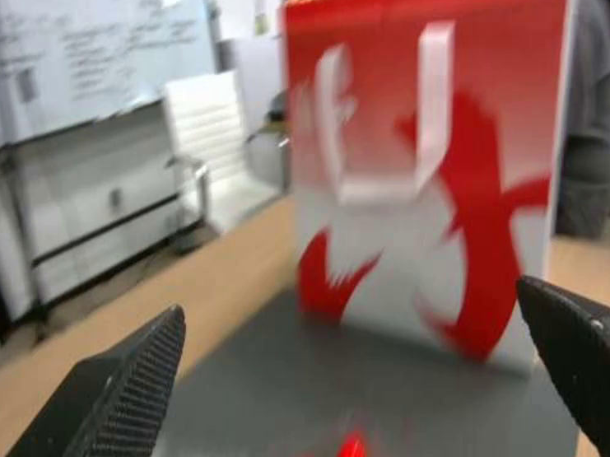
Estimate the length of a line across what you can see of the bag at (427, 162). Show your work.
True size ≈ 26.9 cm
Edge pixels: (291, 155), (553, 170)
Apparent size = √((553 − 291)² + (170 − 155)²) = 262 px
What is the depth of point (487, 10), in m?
0.319
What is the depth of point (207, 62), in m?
2.723
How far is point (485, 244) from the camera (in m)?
0.386
